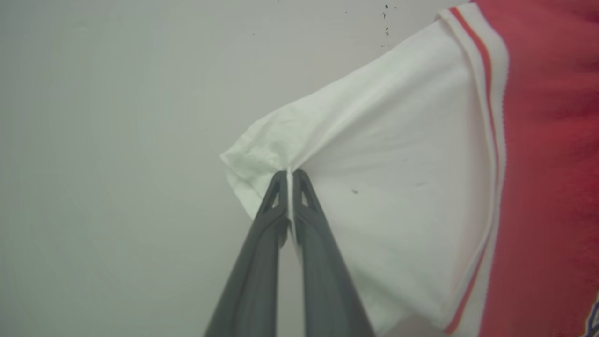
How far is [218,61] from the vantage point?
19.1 cm

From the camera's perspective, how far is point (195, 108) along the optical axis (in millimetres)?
196

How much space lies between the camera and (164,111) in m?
0.200

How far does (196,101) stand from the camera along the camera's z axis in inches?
7.68

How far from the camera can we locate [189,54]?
0.196 metres

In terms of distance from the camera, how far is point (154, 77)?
0.653 feet

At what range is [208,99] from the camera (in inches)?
7.59

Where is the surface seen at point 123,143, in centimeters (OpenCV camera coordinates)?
(-15.7, -1.6, 20.4)

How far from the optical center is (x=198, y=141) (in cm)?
19.0

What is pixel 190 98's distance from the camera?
0.196 meters
